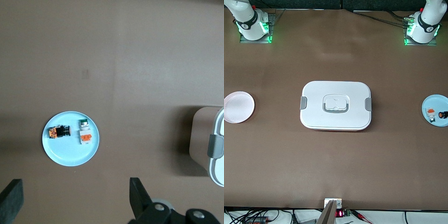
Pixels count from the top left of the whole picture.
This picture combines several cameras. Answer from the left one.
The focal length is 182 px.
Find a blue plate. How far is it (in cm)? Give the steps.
Location: (71, 154)
Opposite edges: (42, 138), (99, 138)
Apparent size = 99 - 42 = 57 px
Real size ~ 18.5 cm
Distance from the camera = focal length * real size / apparent size = 182 * 18.5 / 57 = 59.1 cm
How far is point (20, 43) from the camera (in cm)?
55.4
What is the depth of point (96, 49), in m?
0.572
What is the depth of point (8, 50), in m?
0.554
